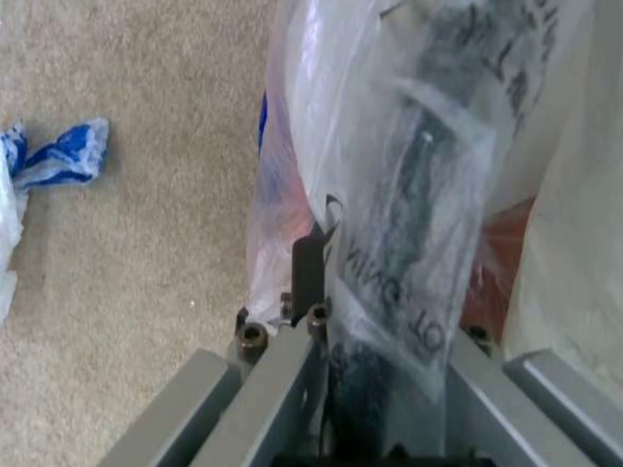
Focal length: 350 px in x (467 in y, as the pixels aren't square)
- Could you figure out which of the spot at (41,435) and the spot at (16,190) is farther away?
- The spot at (41,435).
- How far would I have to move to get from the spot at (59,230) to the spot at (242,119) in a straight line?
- 19 centimetres.
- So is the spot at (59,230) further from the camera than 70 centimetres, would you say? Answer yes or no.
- No.
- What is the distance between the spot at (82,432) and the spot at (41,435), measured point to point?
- 4 centimetres.
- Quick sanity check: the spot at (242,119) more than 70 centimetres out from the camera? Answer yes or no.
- No.
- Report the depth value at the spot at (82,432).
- 34 centimetres.
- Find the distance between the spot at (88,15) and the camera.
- 30 centimetres.
